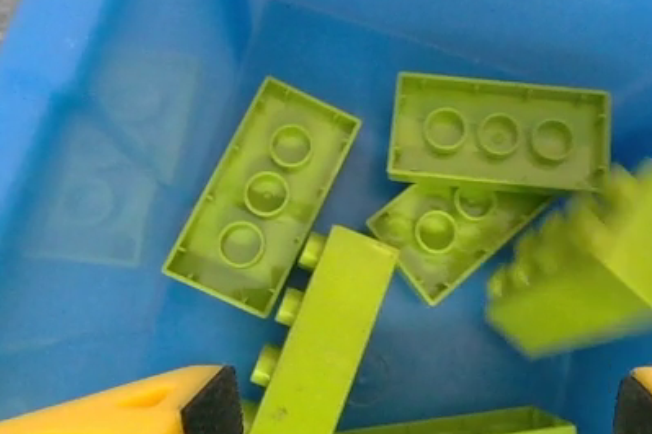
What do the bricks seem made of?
They seem to be made of hard plastic.
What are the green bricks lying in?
A blue bin
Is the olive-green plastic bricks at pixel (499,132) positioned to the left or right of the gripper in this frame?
Right.
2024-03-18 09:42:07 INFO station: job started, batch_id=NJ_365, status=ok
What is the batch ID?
The batch ID is NJ_365.
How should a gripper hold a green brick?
By its two long sides
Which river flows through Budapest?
The Danube
